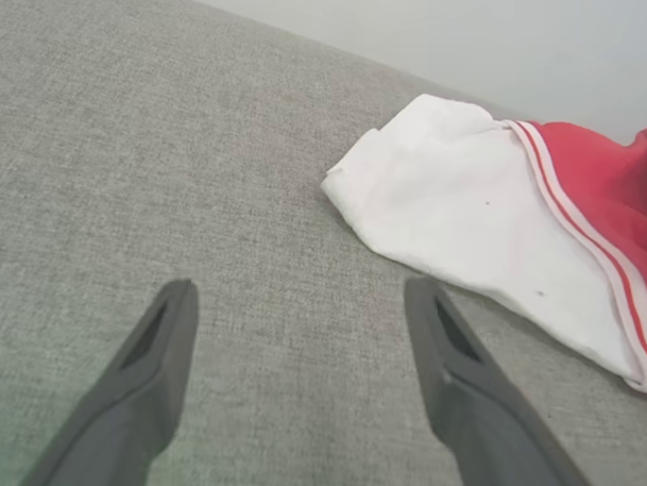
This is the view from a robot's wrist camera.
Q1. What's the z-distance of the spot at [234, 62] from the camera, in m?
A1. 0.256

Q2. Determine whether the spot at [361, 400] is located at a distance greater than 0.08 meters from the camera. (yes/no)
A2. yes

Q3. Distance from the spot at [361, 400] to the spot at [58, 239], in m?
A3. 0.094

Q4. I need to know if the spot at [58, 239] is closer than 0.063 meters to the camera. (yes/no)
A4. no

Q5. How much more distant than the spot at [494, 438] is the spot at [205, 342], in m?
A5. 0.066

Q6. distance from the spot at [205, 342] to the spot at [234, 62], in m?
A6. 0.166

